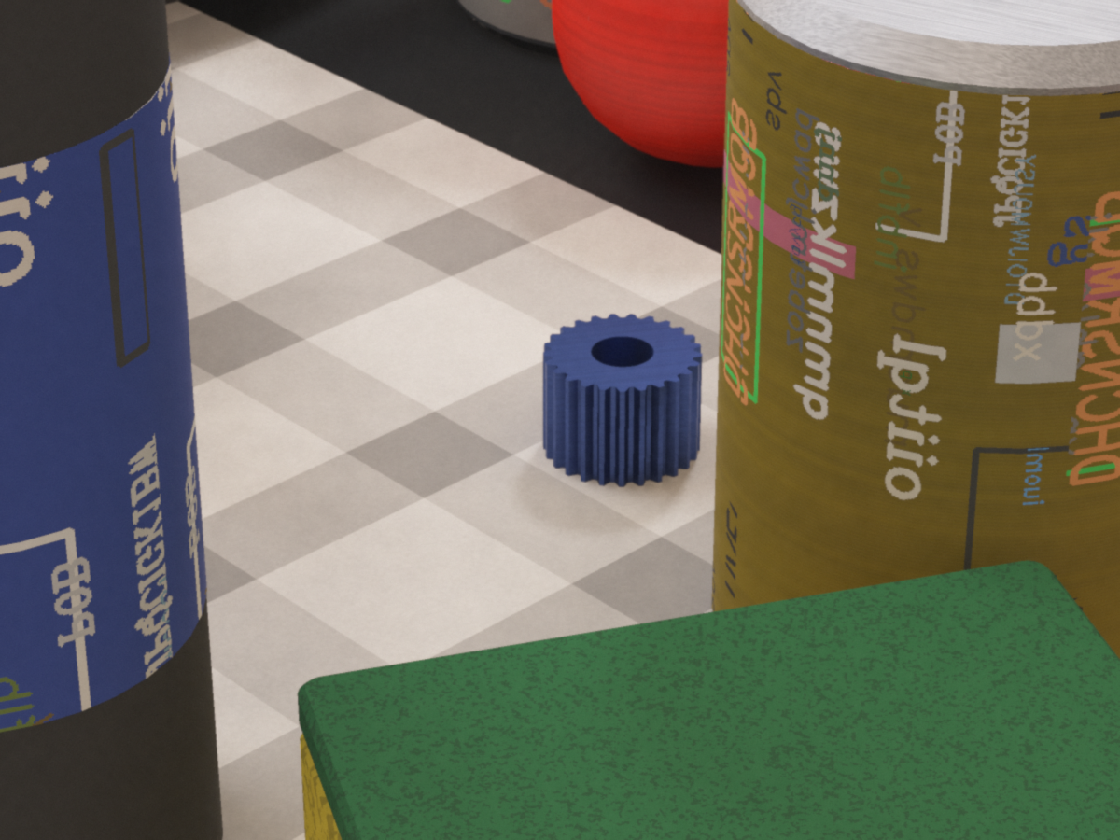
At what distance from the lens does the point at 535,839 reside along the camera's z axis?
1.194ft

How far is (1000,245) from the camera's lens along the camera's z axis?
399 millimetres

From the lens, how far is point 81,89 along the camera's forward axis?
351mm

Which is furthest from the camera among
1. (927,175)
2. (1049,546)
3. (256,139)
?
(256,139)

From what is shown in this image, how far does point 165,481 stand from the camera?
0.386m

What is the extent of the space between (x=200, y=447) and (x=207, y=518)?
2.2 cm

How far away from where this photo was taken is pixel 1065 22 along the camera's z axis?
395 mm

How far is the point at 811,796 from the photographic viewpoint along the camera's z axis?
371mm

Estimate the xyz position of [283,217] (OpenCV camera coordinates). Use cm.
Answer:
(-5.2, -3.8, 59.2)

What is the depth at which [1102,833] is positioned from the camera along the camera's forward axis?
14.37 inches

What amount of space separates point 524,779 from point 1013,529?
3.33 inches

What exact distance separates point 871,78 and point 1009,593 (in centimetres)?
7.0

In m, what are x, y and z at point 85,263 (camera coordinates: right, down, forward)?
(-0.054, -0.018, 0.360)

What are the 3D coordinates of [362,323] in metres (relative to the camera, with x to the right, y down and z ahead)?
(-0.035, -0.017, 0.556)

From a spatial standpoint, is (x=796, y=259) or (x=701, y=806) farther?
(x=796, y=259)

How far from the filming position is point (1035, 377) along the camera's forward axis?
40.8cm

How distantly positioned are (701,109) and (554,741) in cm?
22.5

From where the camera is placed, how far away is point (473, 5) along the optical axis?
0.663 m

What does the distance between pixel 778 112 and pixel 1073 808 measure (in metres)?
0.099

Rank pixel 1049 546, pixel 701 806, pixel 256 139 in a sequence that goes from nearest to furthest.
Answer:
pixel 701 806
pixel 1049 546
pixel 256 139

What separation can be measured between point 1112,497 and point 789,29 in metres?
0.078

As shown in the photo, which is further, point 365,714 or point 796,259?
point 796,259
